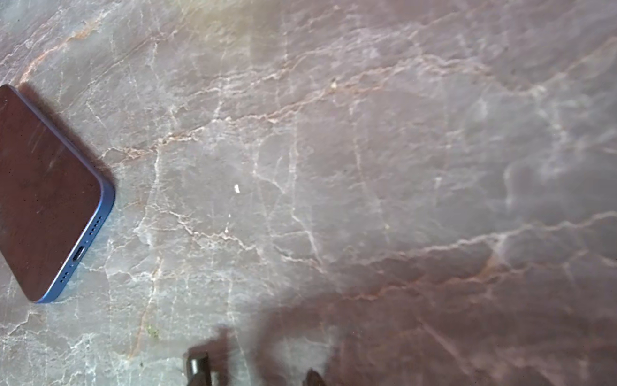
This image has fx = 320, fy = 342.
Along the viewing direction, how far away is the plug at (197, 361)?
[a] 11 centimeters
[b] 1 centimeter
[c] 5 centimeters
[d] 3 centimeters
a
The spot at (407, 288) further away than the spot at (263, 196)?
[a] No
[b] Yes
a
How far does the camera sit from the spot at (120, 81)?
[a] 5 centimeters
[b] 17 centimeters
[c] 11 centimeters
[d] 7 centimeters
b
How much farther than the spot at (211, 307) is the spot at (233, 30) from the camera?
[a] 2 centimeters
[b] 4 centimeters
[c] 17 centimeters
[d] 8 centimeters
b
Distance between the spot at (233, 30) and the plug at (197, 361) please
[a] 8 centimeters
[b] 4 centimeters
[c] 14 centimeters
c
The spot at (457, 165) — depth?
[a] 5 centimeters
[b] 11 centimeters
b
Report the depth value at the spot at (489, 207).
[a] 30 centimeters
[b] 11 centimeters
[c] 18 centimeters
b
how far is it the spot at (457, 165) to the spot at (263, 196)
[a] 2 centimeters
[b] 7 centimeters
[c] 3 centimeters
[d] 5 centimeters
b
